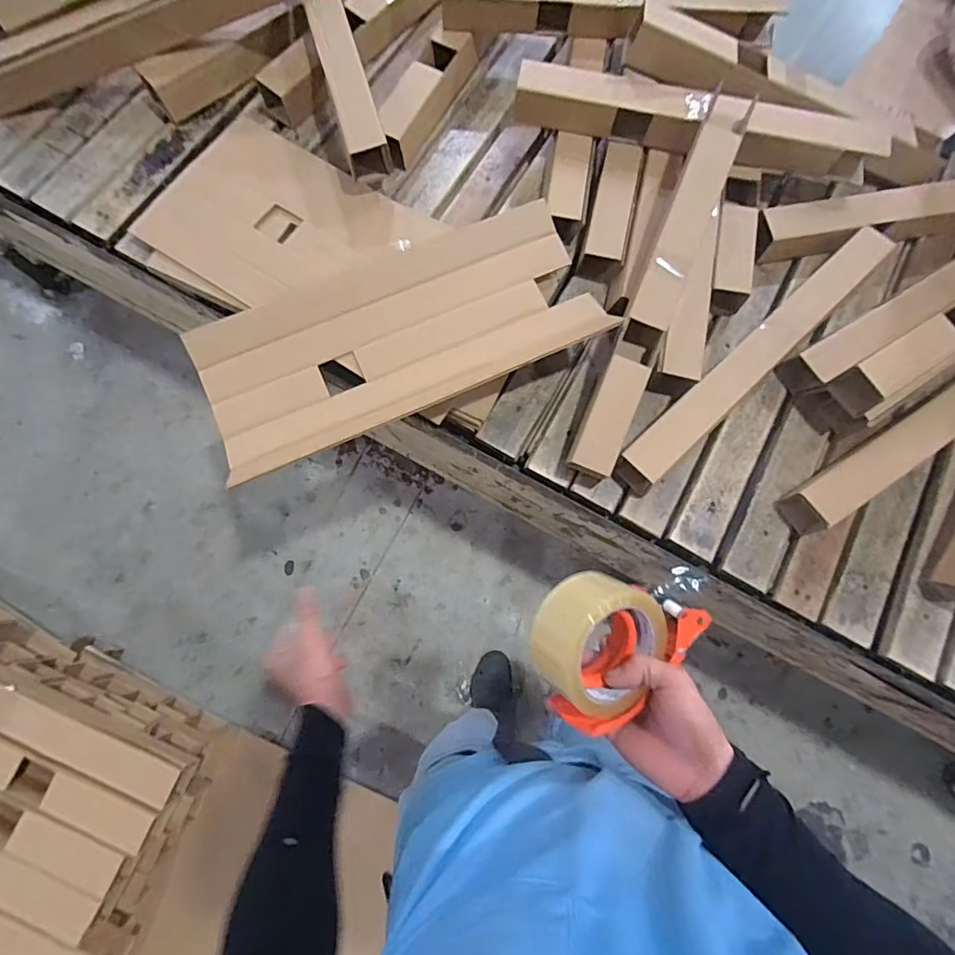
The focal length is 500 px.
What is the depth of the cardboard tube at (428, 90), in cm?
99.5
